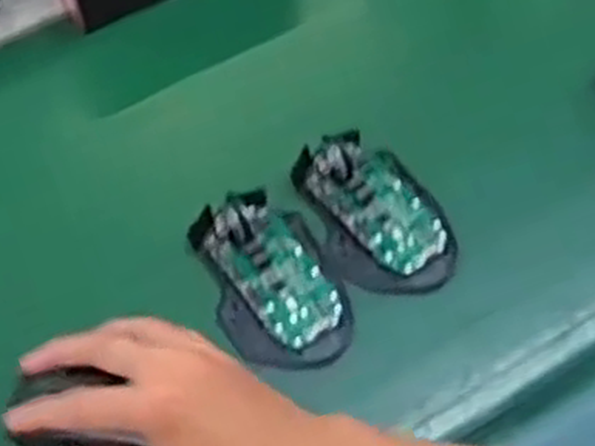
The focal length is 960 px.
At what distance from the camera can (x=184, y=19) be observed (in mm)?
697

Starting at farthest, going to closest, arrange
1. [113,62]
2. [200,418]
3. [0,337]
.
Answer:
[113,62]
[0,337]
[200,418]

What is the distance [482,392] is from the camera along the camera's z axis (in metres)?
0.531

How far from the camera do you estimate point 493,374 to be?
540 mm

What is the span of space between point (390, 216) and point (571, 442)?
164 millimetres

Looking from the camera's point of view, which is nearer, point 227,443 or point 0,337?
point 227,443

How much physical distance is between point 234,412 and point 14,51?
342 millimetres

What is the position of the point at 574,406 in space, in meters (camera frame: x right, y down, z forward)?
(0.151, 0.100, 0.530)

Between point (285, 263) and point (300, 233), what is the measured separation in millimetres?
25

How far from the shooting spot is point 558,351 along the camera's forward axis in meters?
0.548

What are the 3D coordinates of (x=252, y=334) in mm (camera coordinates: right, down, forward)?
(-26, 64, 548)

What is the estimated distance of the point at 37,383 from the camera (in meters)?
0.496

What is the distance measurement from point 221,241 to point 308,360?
8.9 centimetres

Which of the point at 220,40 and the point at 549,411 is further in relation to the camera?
the point at 220,40

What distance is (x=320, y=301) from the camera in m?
0.551

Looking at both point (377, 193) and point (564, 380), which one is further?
point (377, 193)

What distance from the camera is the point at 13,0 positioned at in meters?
0.694

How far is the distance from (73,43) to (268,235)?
0.705 feet

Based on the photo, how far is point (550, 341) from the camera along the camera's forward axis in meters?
0.554

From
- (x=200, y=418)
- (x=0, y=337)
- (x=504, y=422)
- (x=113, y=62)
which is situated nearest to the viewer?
(x=200, y=418)

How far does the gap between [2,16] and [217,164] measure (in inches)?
7.54

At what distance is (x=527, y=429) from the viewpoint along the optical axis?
52.5 cm

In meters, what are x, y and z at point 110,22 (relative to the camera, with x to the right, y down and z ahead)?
(-0.133, -0.143, 0.676)
